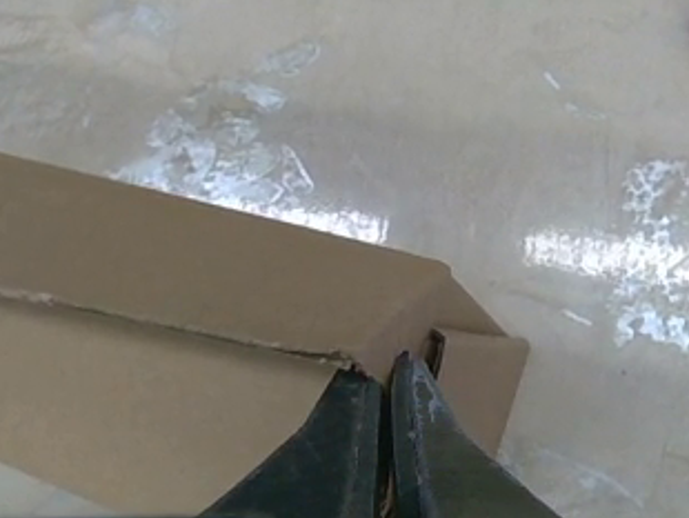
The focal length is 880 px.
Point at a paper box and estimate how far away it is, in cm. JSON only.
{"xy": [123, 341], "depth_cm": 19.1}
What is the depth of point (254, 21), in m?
0.401
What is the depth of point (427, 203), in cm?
37.3
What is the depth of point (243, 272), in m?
0.178
